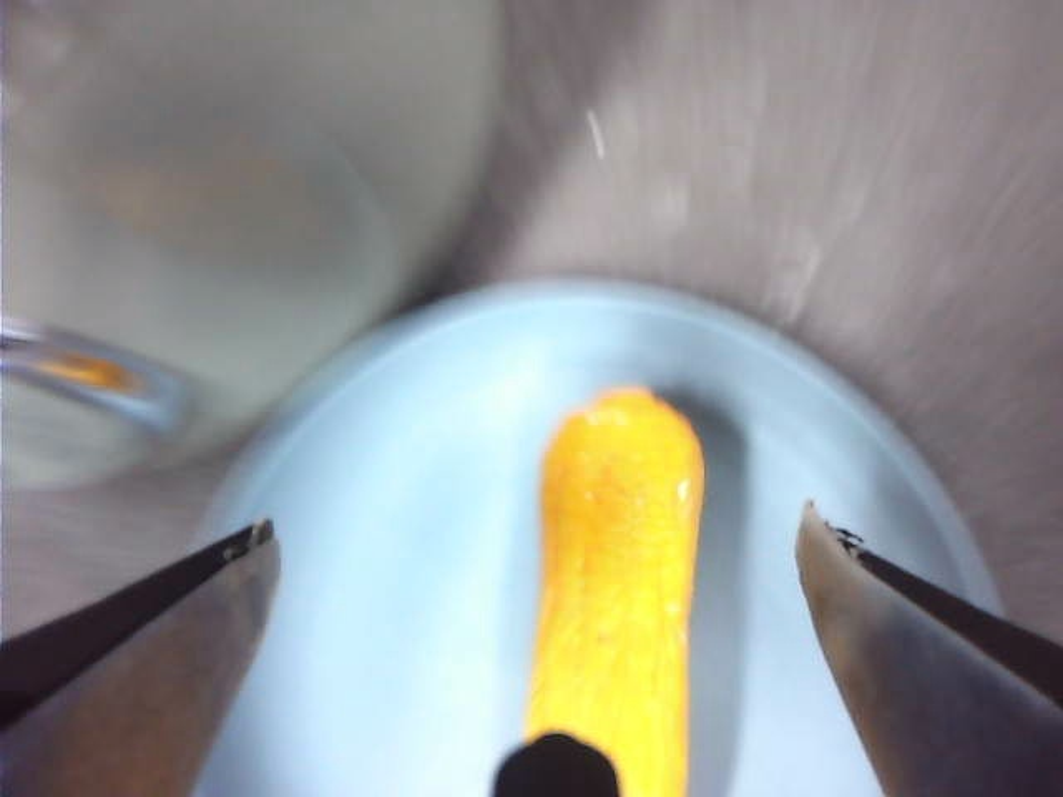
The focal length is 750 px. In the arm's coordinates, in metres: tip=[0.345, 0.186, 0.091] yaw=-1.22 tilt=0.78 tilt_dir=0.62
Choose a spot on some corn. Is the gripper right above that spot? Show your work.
Corn: pixel (617, 565)
Spot straight below the gripper: (582, 569)
Offset right in the image ≈ 0.008 m
Offset up in the image ≈ 0.001 m
Image right, in the arm's axes = (cos(yaw), sin(yaw)) = (cos(-1.22), sin(-1.22)) = (0.344, -0.939)
Image up, in the arm's axes = (-sin(yaw), cos(yaw)) = (0.939, 0.344)
Move = offset right × image right + offset up × image up = 0.008 × (0.344, -0.939) + 0.001 × (0.939, 0.344) = (0.004, -0.007) m
Goal = tip + move = (0.345, 0.186) + (0.004, -0.007) = (0.349, 0.179) m
Length of the move = √(0.004² + (-0.007)²) = 0.008 m
Lined up (within 0.02 m)? 0.008 < 0.02, so yes
